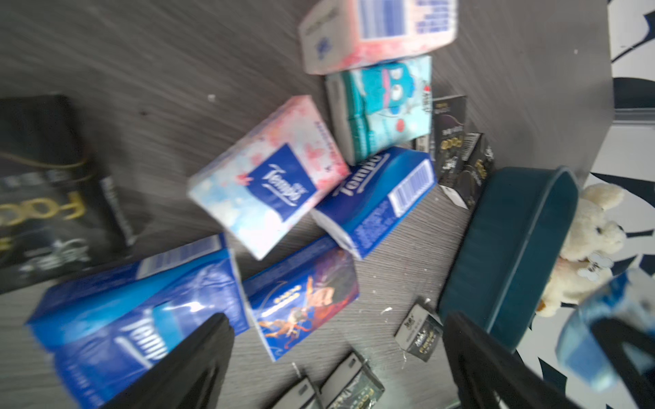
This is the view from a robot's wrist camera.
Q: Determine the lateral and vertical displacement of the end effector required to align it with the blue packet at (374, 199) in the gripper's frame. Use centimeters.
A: The alignment correction needed for the blue packet at (374, 199) in the gripper frame is 2.4 cm to the right and 2.7 cm up.
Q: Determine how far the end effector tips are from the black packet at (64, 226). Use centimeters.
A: 10.9 cm in a straight line.
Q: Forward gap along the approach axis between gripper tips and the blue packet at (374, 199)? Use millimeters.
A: Something like 56 mm.
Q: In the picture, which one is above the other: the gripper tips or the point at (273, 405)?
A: In the picture, the gripper tips are above the point at (273, 405).
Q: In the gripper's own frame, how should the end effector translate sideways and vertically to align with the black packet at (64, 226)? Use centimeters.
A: Move the gripper 10.1 cm to the left and 4.0 cm up.
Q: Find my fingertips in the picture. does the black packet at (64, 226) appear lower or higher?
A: In the picture, the black packet at (64, 226) appears higher than the fingertips.
